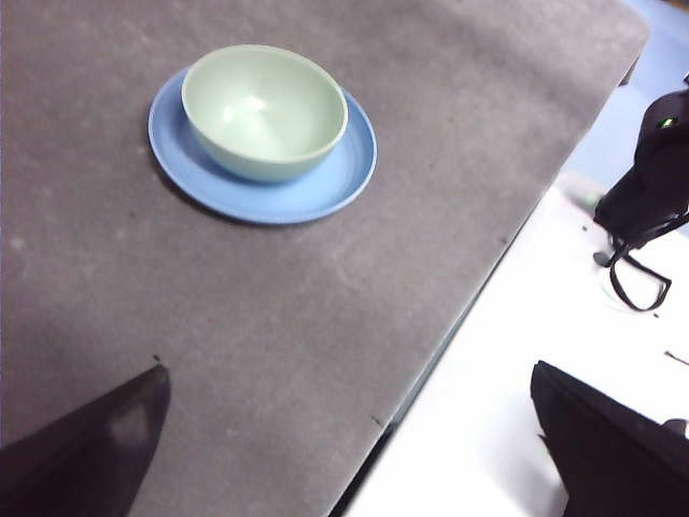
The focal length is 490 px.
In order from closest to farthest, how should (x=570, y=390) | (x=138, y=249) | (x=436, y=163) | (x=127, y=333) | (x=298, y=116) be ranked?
(x=570, y=390), (x=127, y=333), (x=138, y=249), (x=298, y=116), (x=436, y=163)

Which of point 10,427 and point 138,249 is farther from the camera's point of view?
point 138,249

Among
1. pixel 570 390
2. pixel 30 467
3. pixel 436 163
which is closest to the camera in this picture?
pixel 30 467

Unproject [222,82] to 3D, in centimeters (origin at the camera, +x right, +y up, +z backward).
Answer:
(-11.6, 15.8, -43.9)

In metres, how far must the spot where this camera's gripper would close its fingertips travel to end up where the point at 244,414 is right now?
0.232

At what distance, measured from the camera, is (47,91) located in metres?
0.437

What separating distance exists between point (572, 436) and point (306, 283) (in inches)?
12.02

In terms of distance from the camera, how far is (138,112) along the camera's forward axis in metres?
0.449

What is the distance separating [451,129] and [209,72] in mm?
263

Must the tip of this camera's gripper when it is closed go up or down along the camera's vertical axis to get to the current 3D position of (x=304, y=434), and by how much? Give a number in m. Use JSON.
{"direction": "down", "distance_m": 0.089}

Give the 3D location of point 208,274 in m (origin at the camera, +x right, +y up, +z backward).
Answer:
(-0.111, -0.012, -0.378)

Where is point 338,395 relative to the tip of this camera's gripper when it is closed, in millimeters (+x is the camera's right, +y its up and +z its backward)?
(-11, -68, -228)

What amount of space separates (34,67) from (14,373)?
29.5 centimetres

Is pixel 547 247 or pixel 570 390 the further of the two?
pixel 547 247

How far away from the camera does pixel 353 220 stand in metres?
0.443

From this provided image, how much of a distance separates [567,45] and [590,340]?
47.6cm

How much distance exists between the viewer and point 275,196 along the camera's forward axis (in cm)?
43.0

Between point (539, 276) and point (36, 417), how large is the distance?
408mm

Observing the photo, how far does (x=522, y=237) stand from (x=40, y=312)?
409 mm

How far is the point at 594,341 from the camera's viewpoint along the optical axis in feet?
1.415

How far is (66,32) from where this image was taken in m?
0.481

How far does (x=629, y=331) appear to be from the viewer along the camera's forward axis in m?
0.446

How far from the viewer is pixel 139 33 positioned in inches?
19.90

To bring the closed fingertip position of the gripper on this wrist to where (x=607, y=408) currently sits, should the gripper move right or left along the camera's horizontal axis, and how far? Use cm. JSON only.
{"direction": "right", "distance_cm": 4.8}

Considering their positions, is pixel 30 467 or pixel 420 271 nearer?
pixel 30 467

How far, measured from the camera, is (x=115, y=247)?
371 millimetres

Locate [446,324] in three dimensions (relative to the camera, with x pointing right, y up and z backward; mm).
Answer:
(77, -54, -405)
